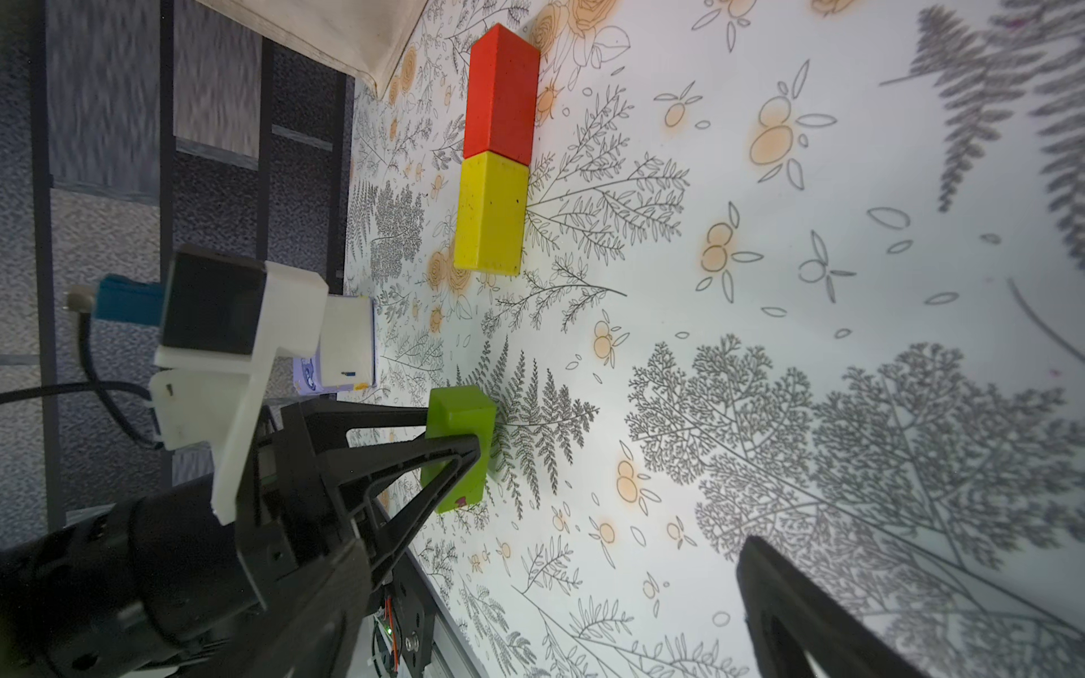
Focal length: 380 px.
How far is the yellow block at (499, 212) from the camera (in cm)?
22.1
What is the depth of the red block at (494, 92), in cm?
21.6
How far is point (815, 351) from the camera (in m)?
0.115
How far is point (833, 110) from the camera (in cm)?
11.2
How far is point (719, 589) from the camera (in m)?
0.135
